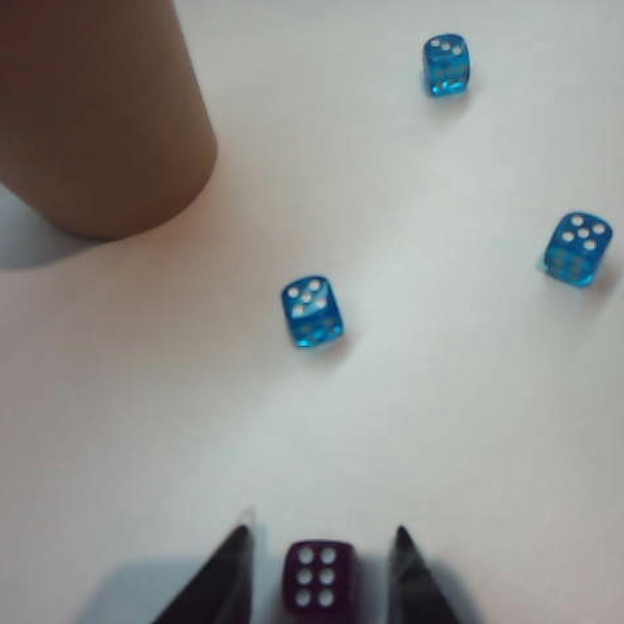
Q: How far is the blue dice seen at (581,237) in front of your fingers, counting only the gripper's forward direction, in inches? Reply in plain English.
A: The approach-axis offset between the TCP and the blue dice seen at (581,237) is 2.2 inches.
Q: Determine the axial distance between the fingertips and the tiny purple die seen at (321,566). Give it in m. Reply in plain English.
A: In the pointing direction, the distance still to close between the jaws and the tiny purple die seen at (321,566) is 0.006 metres.
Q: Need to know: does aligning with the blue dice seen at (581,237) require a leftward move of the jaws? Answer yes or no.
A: No.
